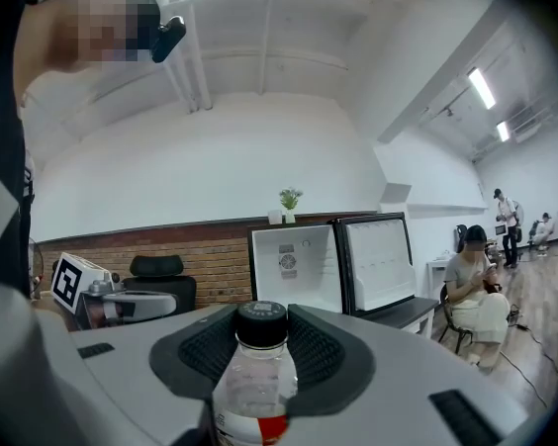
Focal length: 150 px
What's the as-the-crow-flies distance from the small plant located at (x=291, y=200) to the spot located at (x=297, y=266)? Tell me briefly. Close to 40.2 centimetres.
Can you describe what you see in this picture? My gripper is around a black-capped clear bottle at a grey surface, with an open white case, a small plant and a brick-patterned strip on the white wall behind it, and a seated person in a black cap on the right with others farther back.
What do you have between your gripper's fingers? A clear bottle with a black cap
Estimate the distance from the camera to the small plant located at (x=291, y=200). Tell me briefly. Its depth is about 91.9 centimetres.
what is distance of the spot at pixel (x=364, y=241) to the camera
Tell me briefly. Around 64.7 centimetres.
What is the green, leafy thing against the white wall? A plant in a white pot
